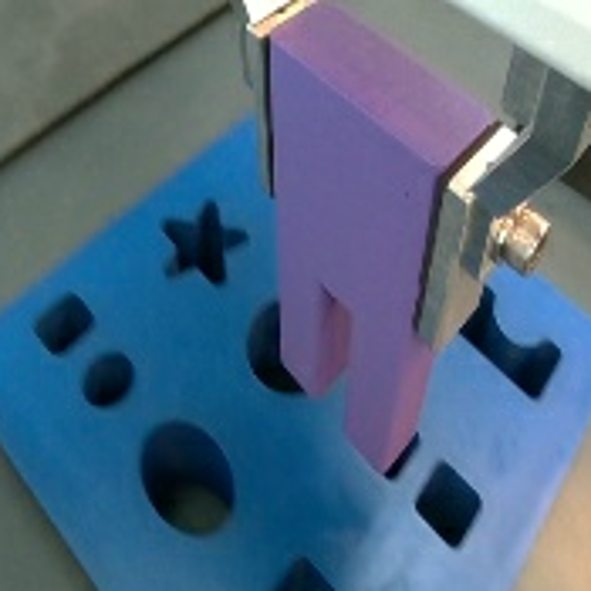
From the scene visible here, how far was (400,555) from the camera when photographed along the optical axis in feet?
0.664

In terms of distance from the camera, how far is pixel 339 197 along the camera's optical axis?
0.449ft

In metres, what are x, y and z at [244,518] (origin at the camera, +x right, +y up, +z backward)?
(-0.020, -0.067, -0.208)

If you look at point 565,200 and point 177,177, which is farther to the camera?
point 565,200

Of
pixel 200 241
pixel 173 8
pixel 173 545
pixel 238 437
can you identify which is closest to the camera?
pixel 173 545

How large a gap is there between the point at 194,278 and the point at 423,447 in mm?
126

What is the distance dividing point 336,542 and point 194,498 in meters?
0.085

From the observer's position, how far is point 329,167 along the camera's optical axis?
13.5 cm

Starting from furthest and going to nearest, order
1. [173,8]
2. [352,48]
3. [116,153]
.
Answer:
1. [173,8]
2. [116,153]
3. [352,48]

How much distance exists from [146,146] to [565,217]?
0.992 feet

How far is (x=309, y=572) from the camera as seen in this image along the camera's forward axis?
208 mm

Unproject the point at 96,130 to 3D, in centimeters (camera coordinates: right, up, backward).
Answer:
(-14.2, 8.8, -39.2)

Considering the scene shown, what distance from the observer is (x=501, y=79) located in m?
0.452

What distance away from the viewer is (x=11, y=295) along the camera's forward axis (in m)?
0.318

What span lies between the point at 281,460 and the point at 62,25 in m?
0.301

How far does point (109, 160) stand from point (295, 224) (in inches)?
10.22

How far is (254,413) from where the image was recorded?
0.231m

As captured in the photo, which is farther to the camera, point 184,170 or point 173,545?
point 184,170

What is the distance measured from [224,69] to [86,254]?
8.21 inches

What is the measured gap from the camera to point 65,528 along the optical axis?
20.4 cm

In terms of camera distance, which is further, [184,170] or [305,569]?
[184,170]

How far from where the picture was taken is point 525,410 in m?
0.237

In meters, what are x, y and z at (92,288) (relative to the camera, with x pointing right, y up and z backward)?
(-0.097, 0.002, -0.260)
